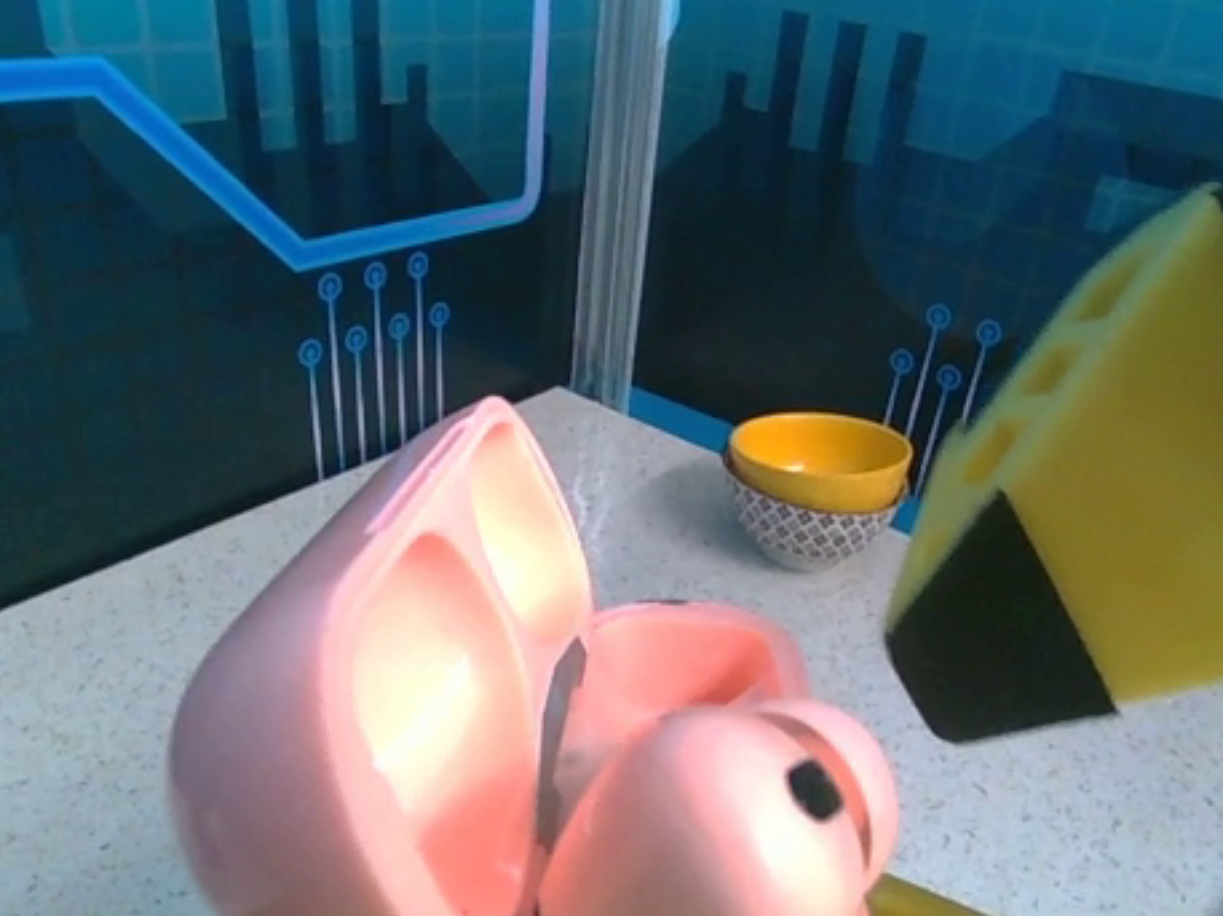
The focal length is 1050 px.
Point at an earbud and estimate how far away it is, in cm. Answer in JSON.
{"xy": [707, 869], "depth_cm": 4.4}
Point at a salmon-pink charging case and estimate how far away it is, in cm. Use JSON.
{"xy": [357, 740], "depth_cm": 4.5}
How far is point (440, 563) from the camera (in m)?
0.066
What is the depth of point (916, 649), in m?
0.112
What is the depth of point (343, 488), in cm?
69.0
